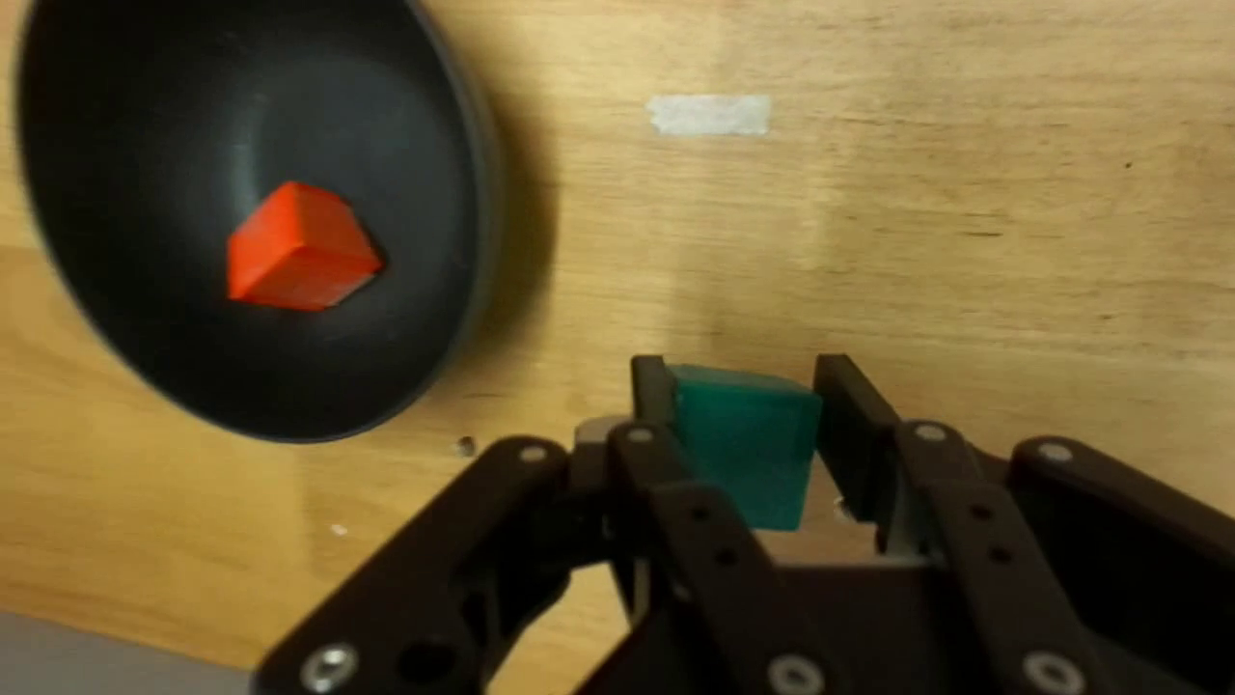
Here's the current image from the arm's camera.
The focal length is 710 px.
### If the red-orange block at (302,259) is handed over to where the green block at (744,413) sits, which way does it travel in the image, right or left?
Right.

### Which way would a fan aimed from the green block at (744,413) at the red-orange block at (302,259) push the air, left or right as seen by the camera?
Left.

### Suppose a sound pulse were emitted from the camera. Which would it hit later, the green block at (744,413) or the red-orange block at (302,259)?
The red-orange block.

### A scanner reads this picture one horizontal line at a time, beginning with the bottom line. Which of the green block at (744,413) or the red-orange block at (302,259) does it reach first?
The green block.

